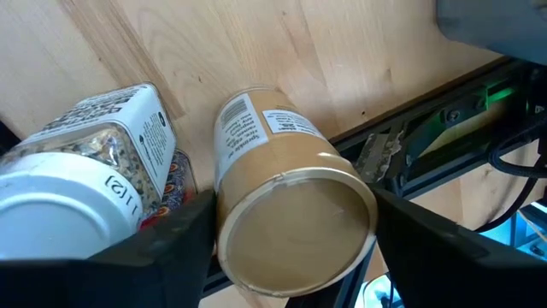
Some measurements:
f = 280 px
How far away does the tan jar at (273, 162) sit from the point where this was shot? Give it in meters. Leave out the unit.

0.09

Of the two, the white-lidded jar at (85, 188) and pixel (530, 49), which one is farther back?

pixel (530, 49)

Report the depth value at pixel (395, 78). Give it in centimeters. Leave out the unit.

20

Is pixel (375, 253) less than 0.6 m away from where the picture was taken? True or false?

True

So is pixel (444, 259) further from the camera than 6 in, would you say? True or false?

False

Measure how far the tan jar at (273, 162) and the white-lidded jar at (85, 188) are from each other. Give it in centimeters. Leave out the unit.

6

